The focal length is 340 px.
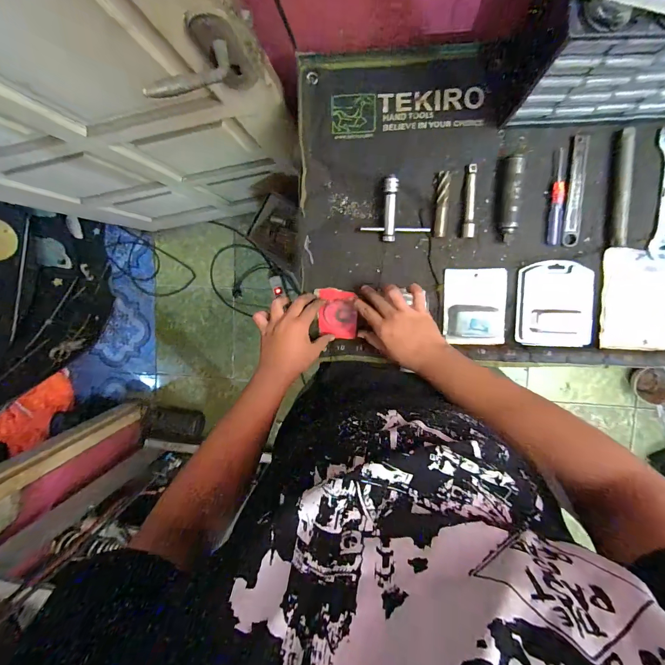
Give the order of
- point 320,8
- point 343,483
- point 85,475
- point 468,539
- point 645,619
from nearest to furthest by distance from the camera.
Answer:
point 645,619 < point 468,539 < point 343,483 < point 320,8 < point 85,475

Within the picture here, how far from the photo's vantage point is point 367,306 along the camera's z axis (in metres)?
0.54

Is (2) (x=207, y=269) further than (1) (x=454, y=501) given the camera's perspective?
Yes

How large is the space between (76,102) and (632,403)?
178.7 centimetres

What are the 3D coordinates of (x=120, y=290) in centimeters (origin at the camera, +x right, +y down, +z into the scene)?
(-90.2, -18.7, 145.4)

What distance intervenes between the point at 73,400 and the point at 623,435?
7.307 ft

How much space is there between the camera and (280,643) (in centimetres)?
18.9

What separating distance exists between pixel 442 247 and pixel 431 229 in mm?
36

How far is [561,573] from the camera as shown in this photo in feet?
0.68

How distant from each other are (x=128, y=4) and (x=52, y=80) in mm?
217

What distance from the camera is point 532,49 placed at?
0.46m

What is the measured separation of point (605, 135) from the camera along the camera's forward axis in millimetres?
503

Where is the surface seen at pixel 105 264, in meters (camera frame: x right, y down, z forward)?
(-0.975, -0.298, 1.460)

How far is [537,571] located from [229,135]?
2.667 ft

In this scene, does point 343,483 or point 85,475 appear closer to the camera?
point 343,483

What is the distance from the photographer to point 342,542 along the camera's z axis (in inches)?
9.52

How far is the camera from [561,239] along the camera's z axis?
1.788 ft

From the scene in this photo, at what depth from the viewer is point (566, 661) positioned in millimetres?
166

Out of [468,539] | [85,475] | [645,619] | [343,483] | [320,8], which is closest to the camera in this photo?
[645,619]

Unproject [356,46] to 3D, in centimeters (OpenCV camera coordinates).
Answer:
(4.0, -47.4, 53.0)

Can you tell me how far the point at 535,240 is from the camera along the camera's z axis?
55.3cm

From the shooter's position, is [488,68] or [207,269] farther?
[207,269]

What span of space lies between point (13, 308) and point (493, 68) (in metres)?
1.48
